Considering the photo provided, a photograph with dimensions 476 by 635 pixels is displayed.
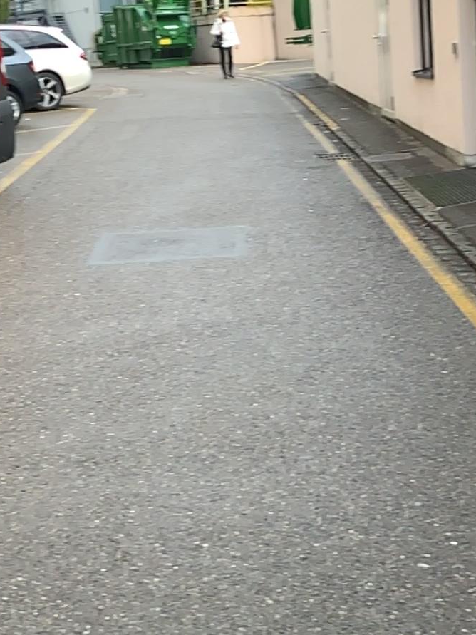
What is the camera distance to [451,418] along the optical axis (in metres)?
4.27

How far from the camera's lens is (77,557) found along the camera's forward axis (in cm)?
342

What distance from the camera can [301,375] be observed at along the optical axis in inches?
189

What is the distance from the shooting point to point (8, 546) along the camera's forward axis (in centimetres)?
352

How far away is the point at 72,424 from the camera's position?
4465 millimetres

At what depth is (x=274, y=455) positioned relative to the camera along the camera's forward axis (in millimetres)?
4049

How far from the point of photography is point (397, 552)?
331 centimetres
